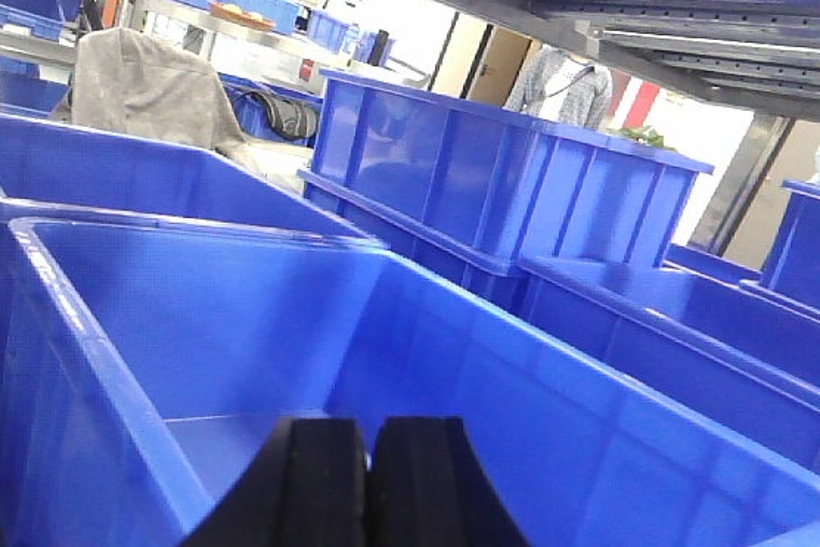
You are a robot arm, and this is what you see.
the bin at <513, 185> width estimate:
16 cm.
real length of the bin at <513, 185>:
52 cm.
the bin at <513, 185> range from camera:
80 cm.
